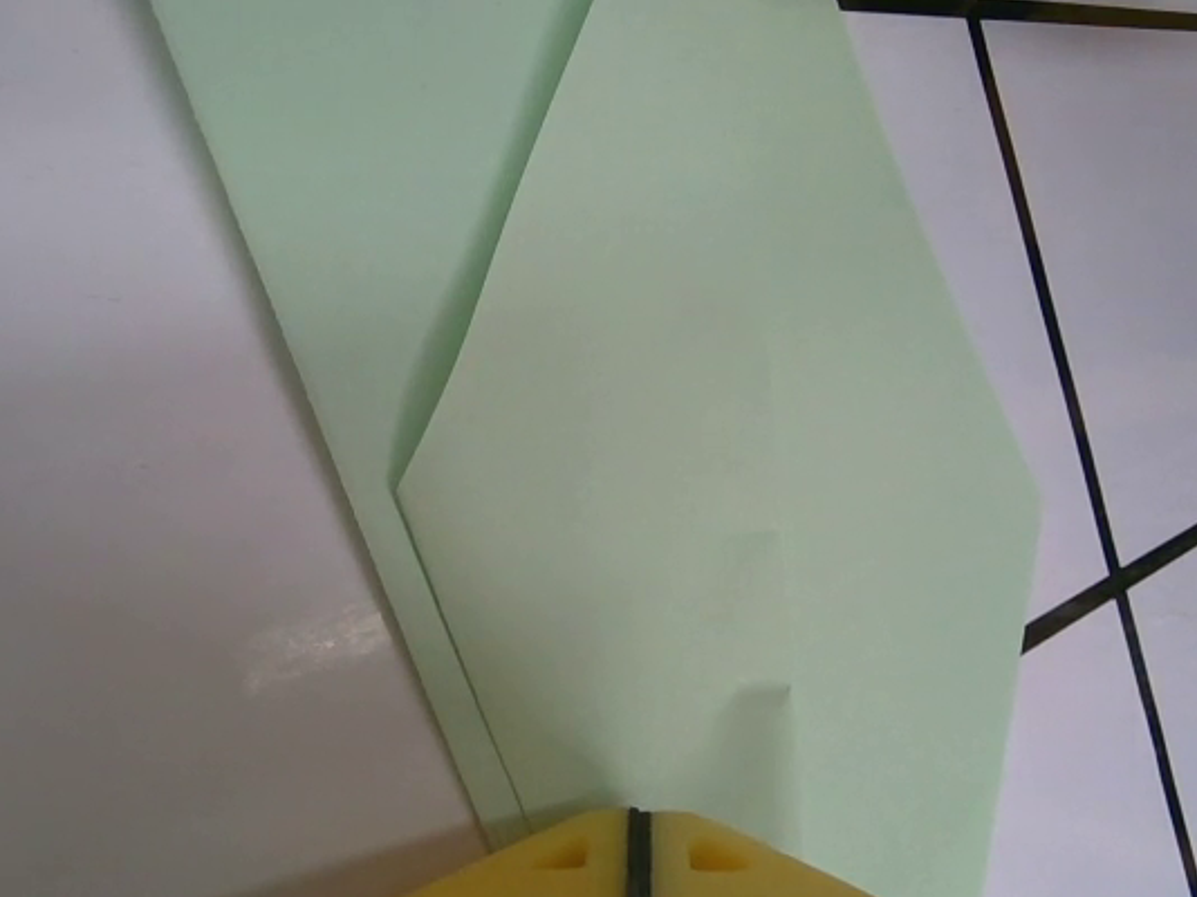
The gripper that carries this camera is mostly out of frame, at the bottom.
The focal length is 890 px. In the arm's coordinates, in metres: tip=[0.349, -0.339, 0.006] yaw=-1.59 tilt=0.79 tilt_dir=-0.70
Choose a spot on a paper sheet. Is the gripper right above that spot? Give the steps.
Paper sheet: pixel (740, 442)
Spot straight below the gripper: (616, 851)
Error right in the image ≈ 0.017 m
Error up in the image ≈ 0.048 m
Image right, in the arm's axes = (cos(yaw), sin(yaw)) = (cos(-1.59), sin(-1.59)) = (-0.019, -1.000)
Image up, in the arm's axes = (-sin(yaw), cos(yaw)) = (1.000, -0.019)
Move = error right · image right + error up · image up = 0.017 · (-0.019, -1.000) + 0.048 · (1.000, -0.019) = (0.048, -0.018) m
Target = tip + move = (0.349, -0.339) + (0.048, -0.018) = (0.397, -0.357) m
Length of the move = √(0.048² + (-0.018)²) = 0.051 m
Lined up (within 0.02 m)? 0.051 ≥ 0.02, so no
